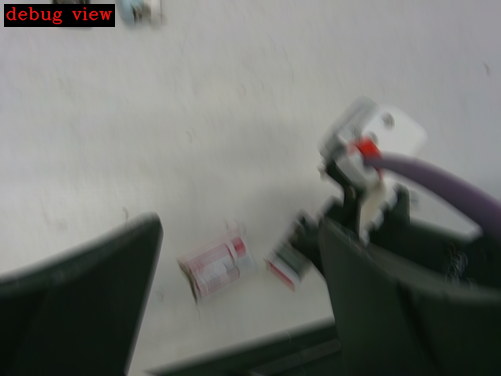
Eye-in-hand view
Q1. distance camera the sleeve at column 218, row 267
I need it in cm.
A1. Roughly 29.0 centimeters from the viewpoint.

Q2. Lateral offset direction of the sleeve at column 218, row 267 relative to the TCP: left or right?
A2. Confirmed: left.

